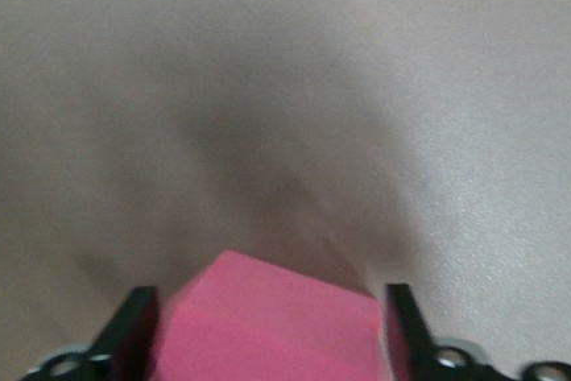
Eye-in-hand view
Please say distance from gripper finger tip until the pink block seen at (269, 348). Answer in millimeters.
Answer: 44mm
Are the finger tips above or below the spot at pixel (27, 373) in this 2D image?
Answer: above
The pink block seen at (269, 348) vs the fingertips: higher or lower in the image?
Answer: lower
